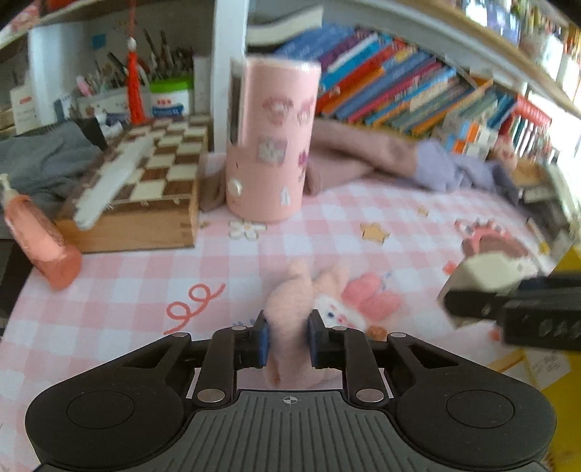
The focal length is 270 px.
Operator: Quick one: depth of the pink plush toy at (291, 305) (inches)? Answer in JSON.
Robot: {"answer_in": 5.2}
Operator: please estimate depth for the pink checked mat at (145, 276)
I need it in inches. Answer in JSON.
Robot: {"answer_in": 8.3}
Operator: Roughly how much farther back than the eraser at (487, 267) is the point at (348, 130) (inches)? Answer in JSON.
Robot: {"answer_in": 8.5}
Operator: distance from the pink plush toy at (291, 305) to the eraser at (487, 267) (inches)? Answer in JSON.
Robot: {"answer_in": 4.9}
Operator: How far away does the point at (313, 259) sit from the point where this was shot (inches)? Answer in JSON.
Robot: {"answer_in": 9.9}
